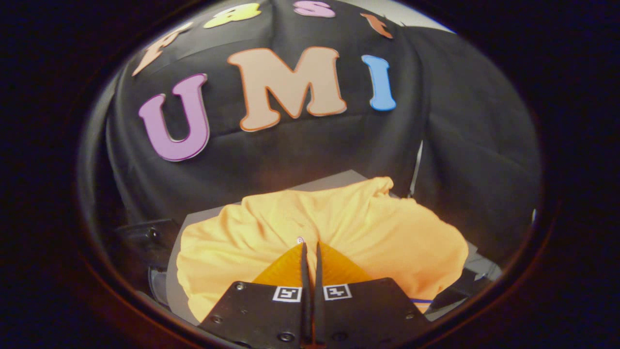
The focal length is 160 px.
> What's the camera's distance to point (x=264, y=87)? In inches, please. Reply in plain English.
Approximately 14.0 inches.
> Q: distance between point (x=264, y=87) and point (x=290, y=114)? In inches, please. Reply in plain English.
roughly 5.0 inches
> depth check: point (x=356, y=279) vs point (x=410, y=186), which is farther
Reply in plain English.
That would be point (x=410, y=186).
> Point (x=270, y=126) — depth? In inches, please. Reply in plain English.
That's 17.1 inches.
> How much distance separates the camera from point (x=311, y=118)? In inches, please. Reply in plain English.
I'd estimate 18.3 inches.
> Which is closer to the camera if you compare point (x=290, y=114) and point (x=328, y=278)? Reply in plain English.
Point (x=328, y=278) is nearer.
